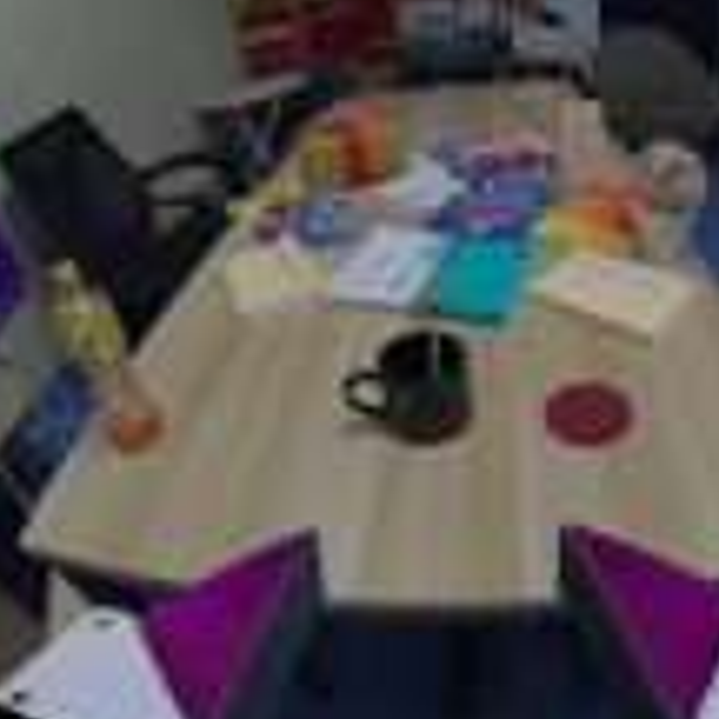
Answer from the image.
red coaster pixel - (589, 416)
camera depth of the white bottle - not in view
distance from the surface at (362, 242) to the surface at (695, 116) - 222 cm
